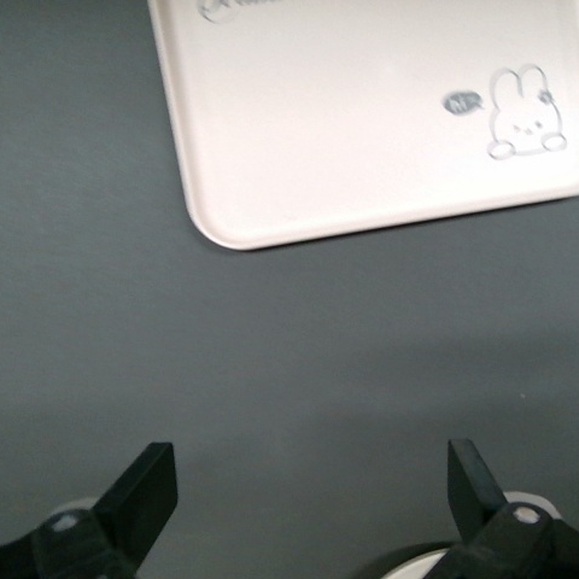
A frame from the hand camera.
What's the approach-axis offset to the tray seen at column 329, row 117 from the fingertips (mm)? Just the number.
Answer:
184
In the wrist camera image, what side-to-side and up-down translation aligns the tool tip with the tray seen at column 329, row 117 (mm)? Just the number. Positive means right and down.
Answer:
(+1, -173)
